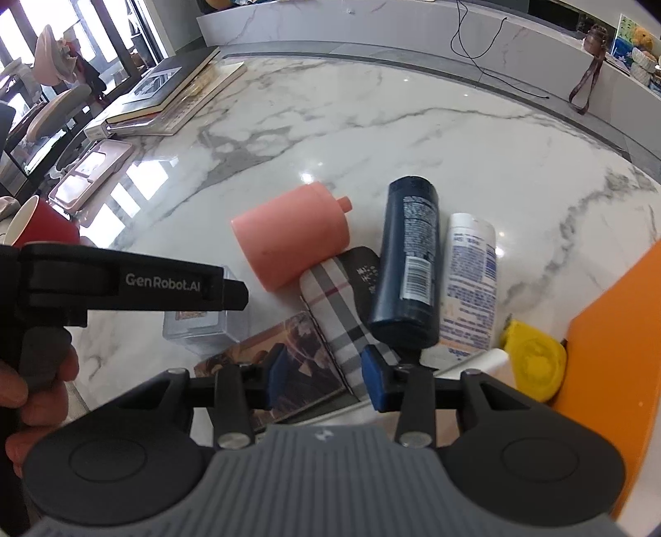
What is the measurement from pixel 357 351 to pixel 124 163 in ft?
1.458

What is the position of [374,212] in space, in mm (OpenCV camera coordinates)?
(41, -56, 258)

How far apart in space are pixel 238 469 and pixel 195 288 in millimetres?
84

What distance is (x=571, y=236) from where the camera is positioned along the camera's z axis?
0.716 feet

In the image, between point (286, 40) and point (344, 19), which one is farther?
point (286, 40)

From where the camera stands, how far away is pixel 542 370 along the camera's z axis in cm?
15.7

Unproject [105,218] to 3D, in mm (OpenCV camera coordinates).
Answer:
(-288, -78, 325)

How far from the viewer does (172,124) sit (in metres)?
0.386

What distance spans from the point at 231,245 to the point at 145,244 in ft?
0.356

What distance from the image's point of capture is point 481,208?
0.245 m

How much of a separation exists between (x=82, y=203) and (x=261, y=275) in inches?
14.04

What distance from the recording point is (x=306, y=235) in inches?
8.02

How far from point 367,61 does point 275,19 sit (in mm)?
784

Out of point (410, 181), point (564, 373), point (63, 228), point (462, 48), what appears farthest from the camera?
point (462, 48)

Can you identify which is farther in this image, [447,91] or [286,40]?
[286,40]

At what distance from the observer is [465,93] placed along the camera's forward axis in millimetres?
338

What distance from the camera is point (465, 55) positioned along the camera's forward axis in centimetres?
110.3

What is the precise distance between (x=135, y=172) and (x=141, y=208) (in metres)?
0.092

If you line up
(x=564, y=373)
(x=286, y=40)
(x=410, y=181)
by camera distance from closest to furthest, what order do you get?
1. (x=564, y=373)
2. (x=410, y=181)
3. (x=286, y=40)

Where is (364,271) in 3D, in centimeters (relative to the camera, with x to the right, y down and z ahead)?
(2.6, -0.5, 21.0)

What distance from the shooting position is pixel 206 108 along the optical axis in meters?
0.408

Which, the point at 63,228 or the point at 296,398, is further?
the point at 63,228

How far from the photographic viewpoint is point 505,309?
0.201 meters
